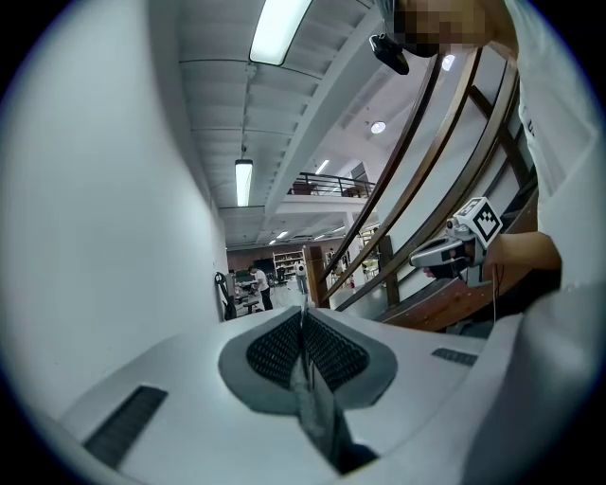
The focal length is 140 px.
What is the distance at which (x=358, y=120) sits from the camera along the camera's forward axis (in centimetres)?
385.7

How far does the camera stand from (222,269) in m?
2.69

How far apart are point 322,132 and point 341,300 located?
3.39 metres

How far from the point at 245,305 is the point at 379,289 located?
344.2cm

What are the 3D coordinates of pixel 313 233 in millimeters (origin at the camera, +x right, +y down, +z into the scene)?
(523, -233, 6119)

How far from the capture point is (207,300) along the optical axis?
1398mm

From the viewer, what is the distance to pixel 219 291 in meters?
2.07

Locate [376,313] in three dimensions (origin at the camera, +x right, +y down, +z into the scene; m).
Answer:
(1.320, 1.317, 2.189)

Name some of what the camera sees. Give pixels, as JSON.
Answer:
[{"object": "dust bag", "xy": [311, 384]}]

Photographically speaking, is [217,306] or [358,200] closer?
[217,306]

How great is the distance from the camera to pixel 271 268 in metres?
5.71

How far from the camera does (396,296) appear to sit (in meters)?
1.96

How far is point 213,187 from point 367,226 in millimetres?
5006

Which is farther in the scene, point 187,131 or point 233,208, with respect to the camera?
point 233,208

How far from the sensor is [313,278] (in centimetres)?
148.1

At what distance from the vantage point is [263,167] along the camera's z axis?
1.94 metres

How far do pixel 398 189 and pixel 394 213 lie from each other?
162.9 centimetres

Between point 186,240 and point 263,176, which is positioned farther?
point 263,176
